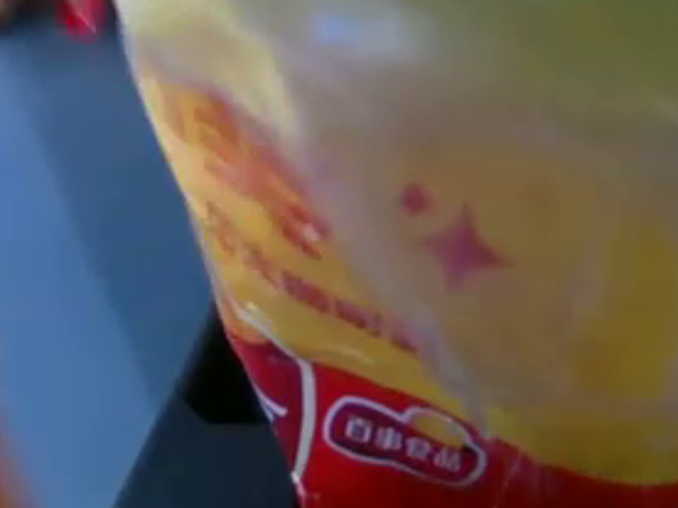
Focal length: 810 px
> Depth reading at the point at [121, 386]? Use meters.
0.382
> How far into the scene is the point at [158, 320], counting from the camera? Use meters.
0.409
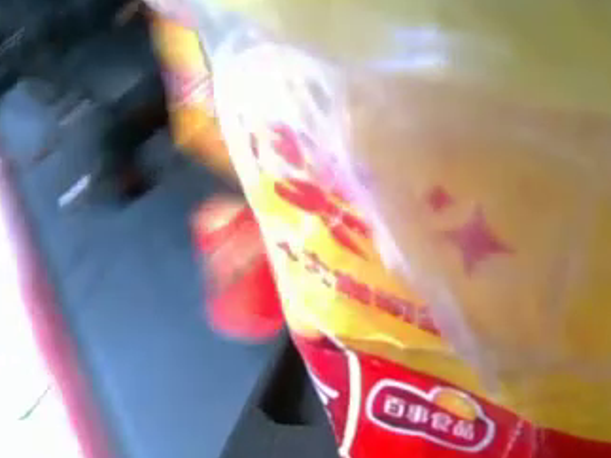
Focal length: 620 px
> Depth reading at the point at [243, 379]? Use meters.
0.417
> How far into the scene is the point at [104, 248], counting from the camera? Use meters.
0.490
